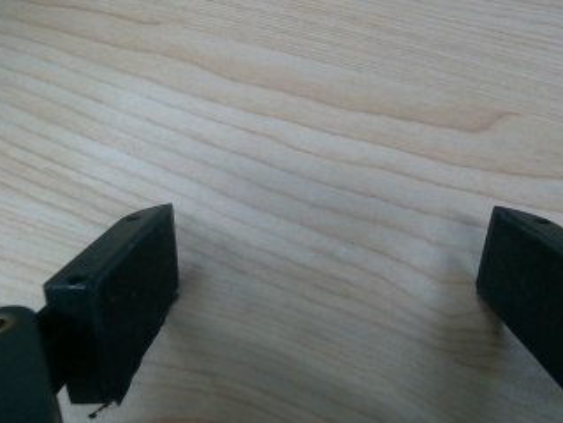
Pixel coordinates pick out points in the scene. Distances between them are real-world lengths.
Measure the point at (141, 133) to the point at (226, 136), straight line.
2.8 centimetres
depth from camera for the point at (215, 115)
12.9 centimetres
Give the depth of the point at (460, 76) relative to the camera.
13.5 centimetres
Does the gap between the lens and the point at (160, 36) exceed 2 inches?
yes
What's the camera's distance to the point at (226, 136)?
12.5 centimetres
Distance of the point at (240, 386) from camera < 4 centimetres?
no
